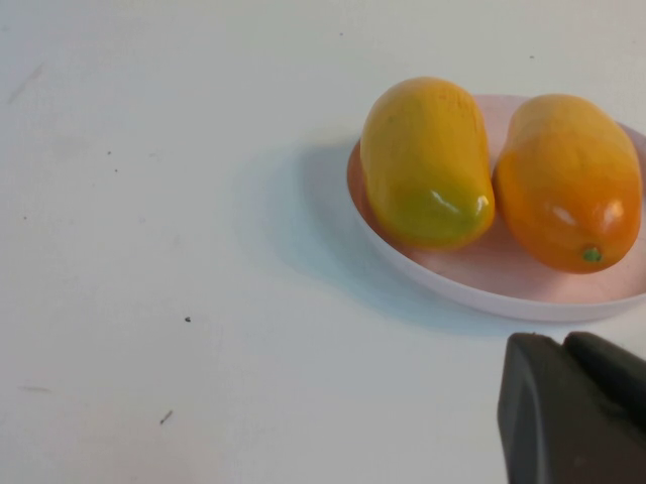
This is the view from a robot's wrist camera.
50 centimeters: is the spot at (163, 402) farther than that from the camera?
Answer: no
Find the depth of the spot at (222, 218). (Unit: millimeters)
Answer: around 340 millimeters
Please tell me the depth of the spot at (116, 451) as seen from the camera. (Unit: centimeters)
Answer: around 23.8 centimeters
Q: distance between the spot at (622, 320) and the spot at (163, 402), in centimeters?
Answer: around 20.4 centimeters
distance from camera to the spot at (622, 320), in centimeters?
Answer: around 27.5 centimeters
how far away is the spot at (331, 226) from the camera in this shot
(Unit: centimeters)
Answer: around 33.1 centimeters
